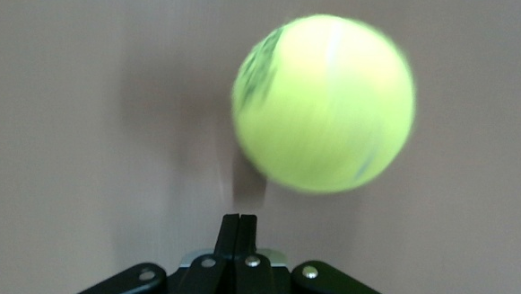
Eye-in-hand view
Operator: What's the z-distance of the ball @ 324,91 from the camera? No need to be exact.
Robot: 5in.
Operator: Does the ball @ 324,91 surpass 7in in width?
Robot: No.
